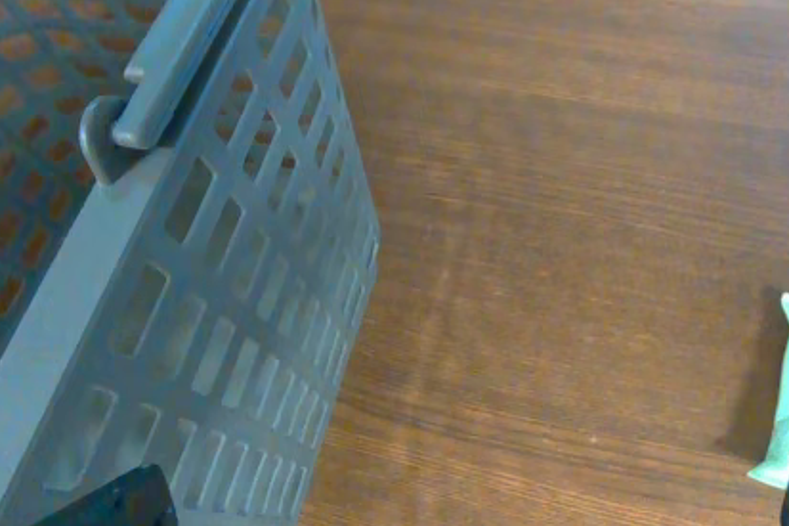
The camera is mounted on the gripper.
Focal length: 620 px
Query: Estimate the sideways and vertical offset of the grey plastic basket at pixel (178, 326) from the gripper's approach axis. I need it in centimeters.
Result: You'd move 9.6 cm to the left and 2.8 cm down.
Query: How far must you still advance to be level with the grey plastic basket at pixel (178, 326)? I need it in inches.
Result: About 3.9 in, forward only.
